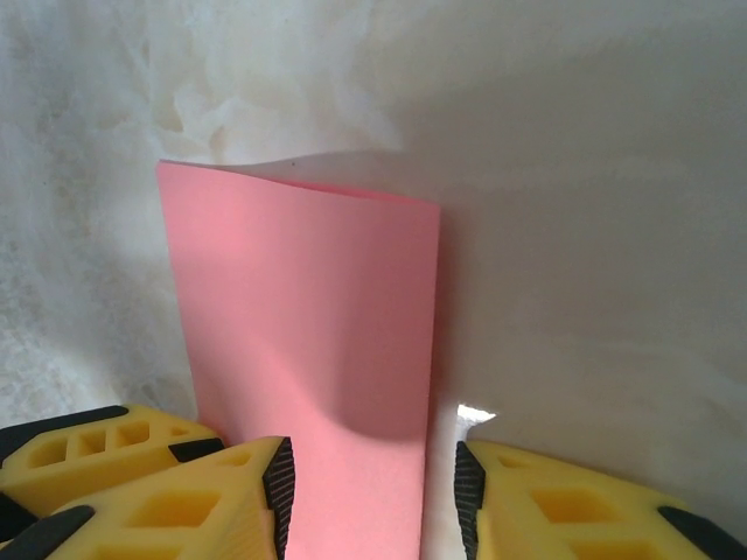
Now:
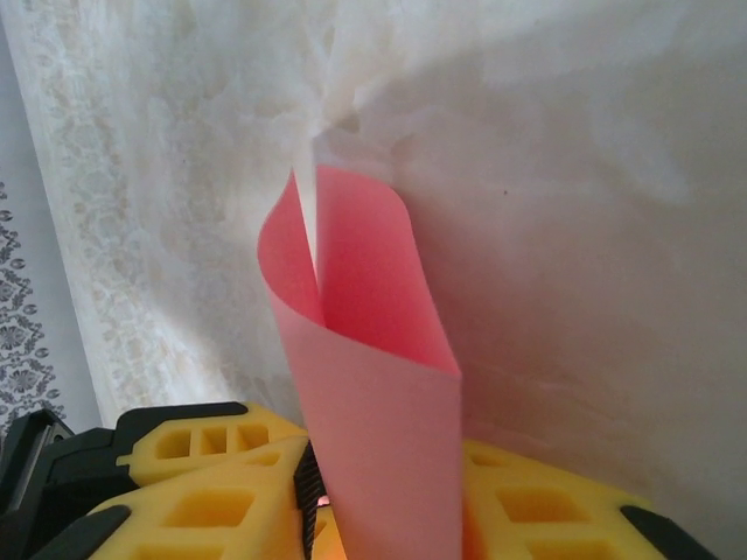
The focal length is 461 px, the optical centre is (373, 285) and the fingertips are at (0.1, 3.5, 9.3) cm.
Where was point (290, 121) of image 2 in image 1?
[127, 129]
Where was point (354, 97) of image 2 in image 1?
[174, 100]
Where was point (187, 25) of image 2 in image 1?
[24, 47]
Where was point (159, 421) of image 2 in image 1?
[33, 435]
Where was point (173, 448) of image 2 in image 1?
[47, 456]
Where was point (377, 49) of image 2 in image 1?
[183, 54]
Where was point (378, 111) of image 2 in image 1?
[194, 109]
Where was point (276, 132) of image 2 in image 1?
[118, 141]
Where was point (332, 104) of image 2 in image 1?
[158, 108]
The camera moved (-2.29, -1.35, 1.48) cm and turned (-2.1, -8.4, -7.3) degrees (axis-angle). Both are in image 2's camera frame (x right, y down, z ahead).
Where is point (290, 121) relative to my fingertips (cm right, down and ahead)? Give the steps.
Match in image 1: (127, 129)
Lens distortion: small
With the camera's turn undone = (127, 129) rotated by (2.1, 8.4, 7.3) degrees = (226, 95)
Disparity in x = 226 - 290 = -64 px
Pixels from centre = 226 - 373 = -147 px
Depth = (focal length * move right - pixels from centre * move ahead) / disparity = (461 * (-2.29) - (-147) * 1.48) / (-64) = (-1055.69 - (-217.56)) / (-64) = -838.13 / (-64) = 13.1 cm
Right of the camera = (x - centre x) * depth / focal length = (290 - 373) * 13.1 / 461 = -2.4 cm
Down from the camera = (y - centre y) * depth / focal length = (121 - 285) * 13.1 / 461 = -4.7 cm
From the fingertips = (right, down, depth) - fingertips = (-2.4, -4.7, 13.1) - (0.1, 3.5, 9.3) = (-2.5, -8.2, 3.8) cm
Between the fingers? no
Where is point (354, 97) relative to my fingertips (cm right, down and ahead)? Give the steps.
Match in image 1: (174, 100)
Lens distortion: small
With the camera's turn undone = (174, 100) rotated by (2.1, 8.4, 7.3) degrees = (272, 70)
Disparity in x = 272 - 354 = -82 px
Pixels from centre = 272 - 373 = -101 px
Depth = (focal length * move right - pixels from centre * move ahead) / disparity = (461 * (-2.29) - (-101) * 1.48) / (-82) = (-1055.69 - (-149.48)) / (-82) = -906.21 / (-82) = 11.1 cm
Right of the camera = (x - centre x) * depth / focal length = (354 - 373) * 11.1 / 461 = -0.5 cm
Down from the camera = (y - centre y) * depth / focal length = (97 - 285) * 11.1 / 461 = -4.5 cm
From the fingertips = (right, down, depth) - fingertips = (-0.5, -4.5, 11.1) - (0.1, 3.5, 9.3) = (-0.6, -8.0, 1.8) cm
Between the fingers? no
